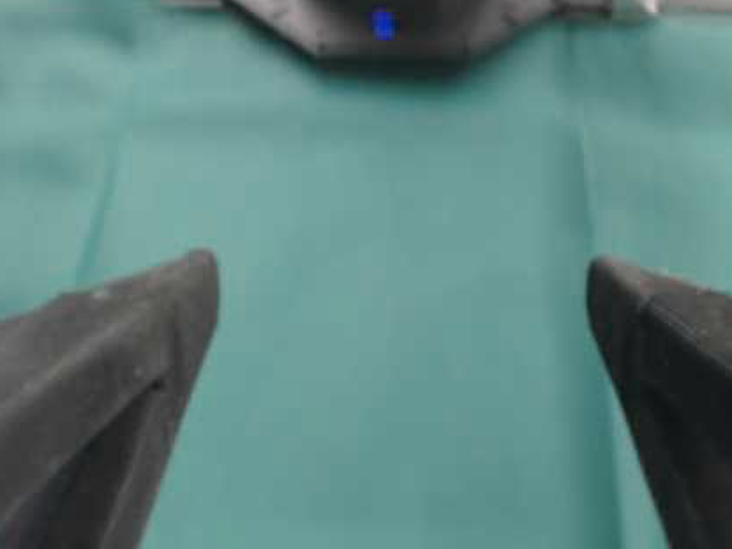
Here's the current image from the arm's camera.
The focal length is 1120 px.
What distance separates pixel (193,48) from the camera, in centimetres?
about 61.3 centimetres
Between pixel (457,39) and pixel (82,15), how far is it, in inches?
about 8.3 inches
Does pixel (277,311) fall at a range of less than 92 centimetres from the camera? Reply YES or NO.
YES
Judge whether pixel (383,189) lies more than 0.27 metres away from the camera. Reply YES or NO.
YES
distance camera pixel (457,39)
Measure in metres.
about 0.595 metres
